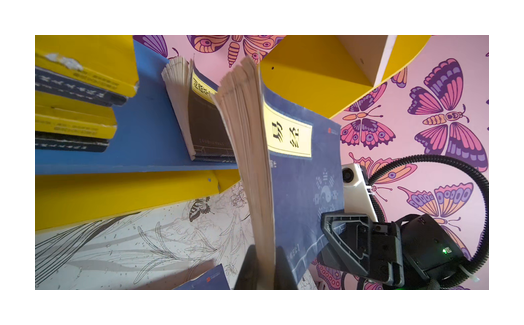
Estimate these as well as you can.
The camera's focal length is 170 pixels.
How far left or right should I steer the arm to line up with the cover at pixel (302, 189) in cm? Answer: right 3.4 cm
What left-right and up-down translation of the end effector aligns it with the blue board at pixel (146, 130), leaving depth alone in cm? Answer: left 13.3 cm, up 3.0 cm
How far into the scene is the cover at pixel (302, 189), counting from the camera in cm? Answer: 14.9 cm
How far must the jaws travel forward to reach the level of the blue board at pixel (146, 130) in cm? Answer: 12.5 cm
